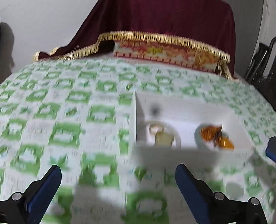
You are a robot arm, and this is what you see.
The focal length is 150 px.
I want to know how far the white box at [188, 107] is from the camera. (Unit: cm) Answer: From where the picture was taken, the white box at [188, 107] is about 22.3 centimeters away.
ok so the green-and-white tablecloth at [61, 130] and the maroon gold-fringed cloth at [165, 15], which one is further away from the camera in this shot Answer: Comparing how far the green-and-white tablecloth at [61, 130] and the maroon gold-fringed cloth at [165, 15] are from the camera, the farther is the maroon gold-fringed cloth.
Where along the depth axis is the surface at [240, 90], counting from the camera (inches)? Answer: The surface at [240, 90] appears at a camera distance of 18.0 inches.
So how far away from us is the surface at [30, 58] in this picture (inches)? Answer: The surface at [30, 58] sits 25.0 inches from the camera.
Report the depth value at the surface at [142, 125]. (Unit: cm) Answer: From the lens, the surface at [142, 125] is about 21.6 centimeters away.
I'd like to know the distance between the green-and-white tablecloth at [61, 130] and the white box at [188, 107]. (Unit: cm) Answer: From the green-and-white tablecloth at [61, 130] to the white box at [188, 107] it is 19.4 centimeters.
